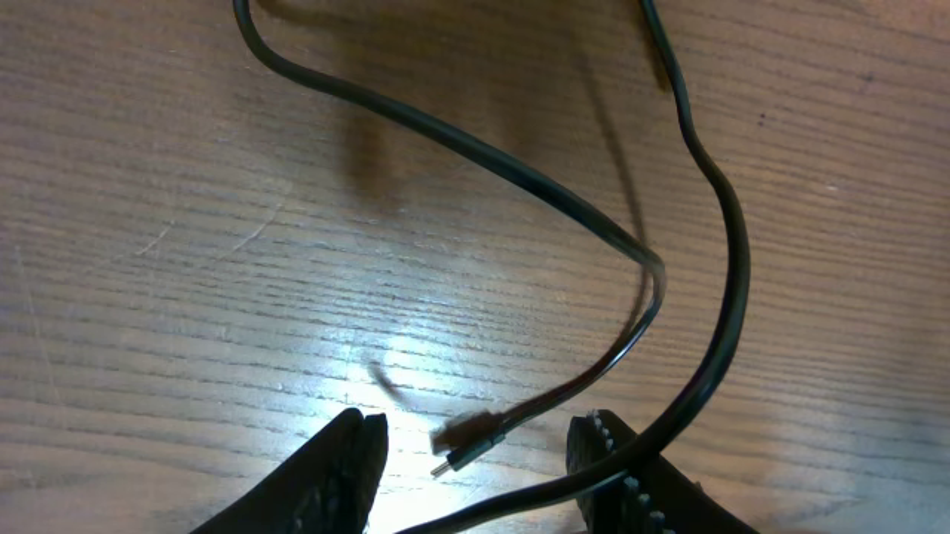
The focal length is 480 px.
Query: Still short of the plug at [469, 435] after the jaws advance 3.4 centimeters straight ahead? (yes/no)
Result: Yes
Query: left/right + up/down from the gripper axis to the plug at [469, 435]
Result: 0.2 centimeters to the left, 5.5 centimeters down
